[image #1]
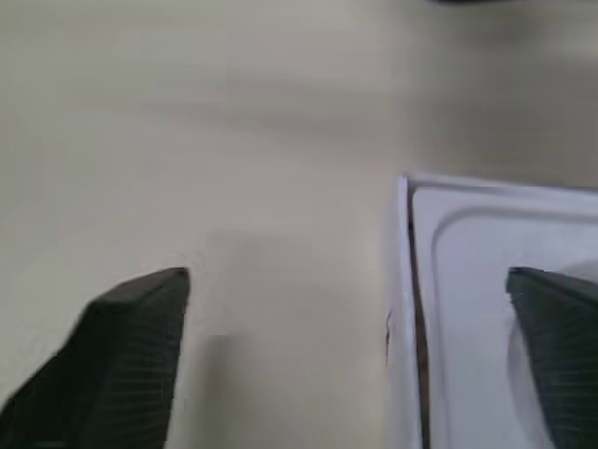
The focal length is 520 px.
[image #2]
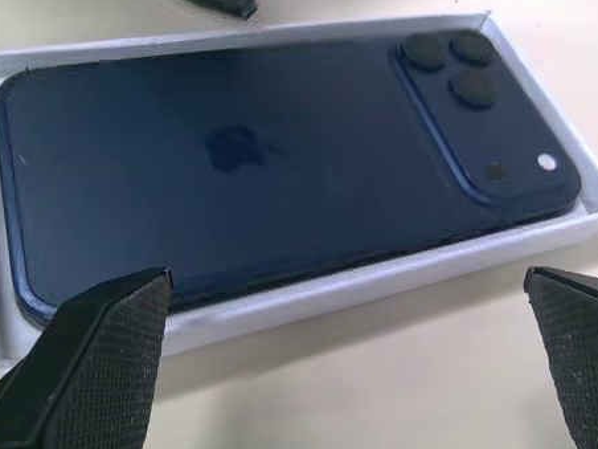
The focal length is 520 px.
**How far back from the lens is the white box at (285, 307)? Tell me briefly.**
4.9 inches, roughly.

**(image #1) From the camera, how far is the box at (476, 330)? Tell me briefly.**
4.4 inches from the camera.

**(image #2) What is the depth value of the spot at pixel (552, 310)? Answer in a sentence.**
I'd say 3.6 inches.

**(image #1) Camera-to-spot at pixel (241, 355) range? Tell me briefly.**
Estimated at 4.5 inches.

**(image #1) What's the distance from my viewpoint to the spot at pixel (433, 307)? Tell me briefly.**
Approximately 4.6 inches.

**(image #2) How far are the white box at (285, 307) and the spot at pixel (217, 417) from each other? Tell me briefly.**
About 1.2 inches, straight-line.

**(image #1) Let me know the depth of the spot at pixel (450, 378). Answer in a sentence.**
The camera is 4.3 inches from the spot at pixel (450, 378).

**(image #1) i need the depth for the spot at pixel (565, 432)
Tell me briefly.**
About 3.0 inches from the camera.

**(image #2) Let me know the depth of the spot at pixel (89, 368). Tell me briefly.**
Roughly 2.6 inches.

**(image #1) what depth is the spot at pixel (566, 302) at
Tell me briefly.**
Maybe 3.1 inches.

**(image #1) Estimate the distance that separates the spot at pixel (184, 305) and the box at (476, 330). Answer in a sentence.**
My estimate is 2.5 inches.

